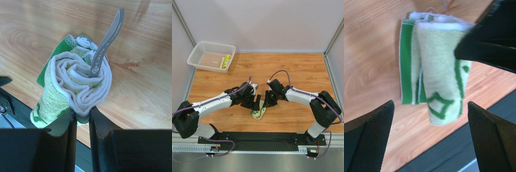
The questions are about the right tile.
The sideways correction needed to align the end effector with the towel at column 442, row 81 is 1.3 cm right.
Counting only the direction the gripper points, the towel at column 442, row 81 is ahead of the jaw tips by 2.6 cm.
